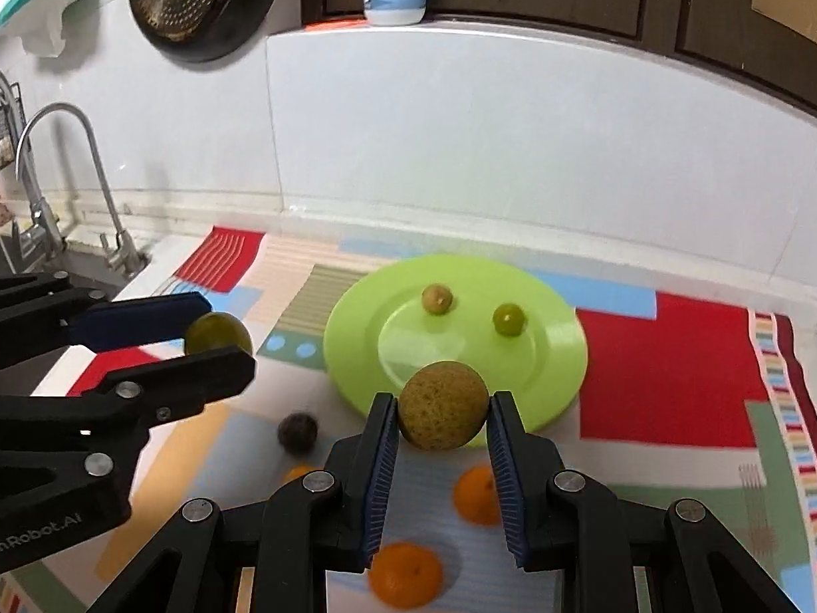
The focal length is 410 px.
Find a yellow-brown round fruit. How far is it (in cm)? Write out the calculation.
Pixel: (445, 396)
Endpoints: (398, 405), (487, 405)
Apparent size = 487 - 398 = 89 px
True size ≈ 2.4 cm
Depth = focal length * true size / apparent size = 410 * 2.4 / 89 = 11.1 cm
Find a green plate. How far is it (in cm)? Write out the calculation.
Pixel: (379, 336)
Endpoints: (326, 326), (586, 352)
Apparent size = sqrt((586 - 326)^2 + (352 - 326)^2) = 261 px
True size ≈ 21.8 cm
Depth = focal length * true size / apparent size = 410 * 21.8 / 261 = 34.2 cm
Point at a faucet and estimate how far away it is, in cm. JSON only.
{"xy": [124, 258], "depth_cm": 41.6}
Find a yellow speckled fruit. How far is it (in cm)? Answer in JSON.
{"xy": [217, 330], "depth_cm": 12.8}
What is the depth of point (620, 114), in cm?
31.5
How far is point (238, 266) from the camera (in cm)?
42.3
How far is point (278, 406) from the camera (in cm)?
28.9
